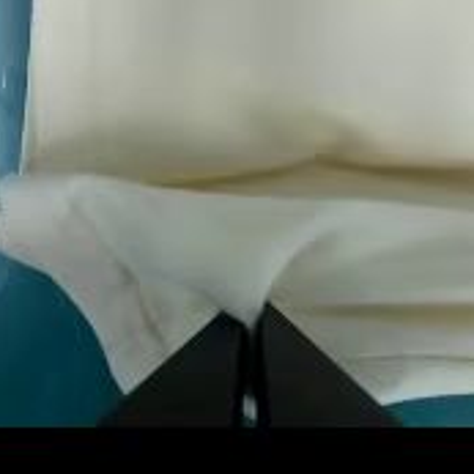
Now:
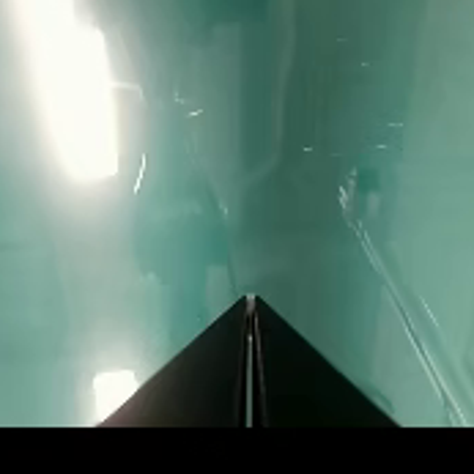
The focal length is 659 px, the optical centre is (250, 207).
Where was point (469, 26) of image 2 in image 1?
out of view
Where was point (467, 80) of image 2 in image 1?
out of view
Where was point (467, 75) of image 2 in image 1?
out of view
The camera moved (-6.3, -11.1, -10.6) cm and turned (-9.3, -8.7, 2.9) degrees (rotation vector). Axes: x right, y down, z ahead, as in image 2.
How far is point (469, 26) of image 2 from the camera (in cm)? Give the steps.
Same point in image 1: out of view, so can't triangulate
Estimated depth ≈ 27.0 cm
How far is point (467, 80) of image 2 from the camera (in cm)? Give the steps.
Same point in image 1: out of view, so can't triangulate
Estimated depth ≈ 28.3 cm
